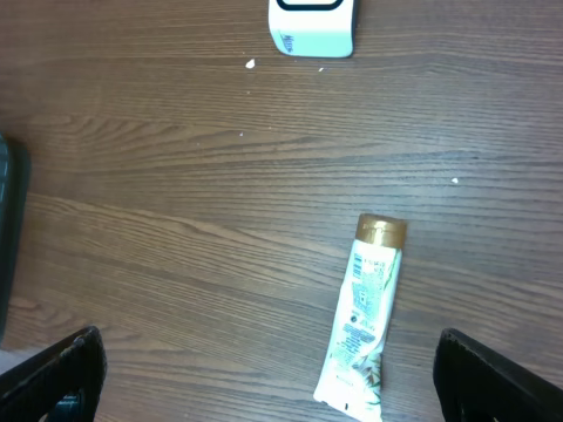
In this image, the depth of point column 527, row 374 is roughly 7.1 cm.
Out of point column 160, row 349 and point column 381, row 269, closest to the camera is point column 381, row 269.
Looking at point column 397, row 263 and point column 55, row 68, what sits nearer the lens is point column 397, row 263.
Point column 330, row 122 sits 44.0 cm from the camera.
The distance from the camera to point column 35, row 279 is 55.6 cm.
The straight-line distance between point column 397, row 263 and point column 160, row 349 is 32.2 cm.
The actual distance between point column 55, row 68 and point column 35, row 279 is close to 32.3 cm.
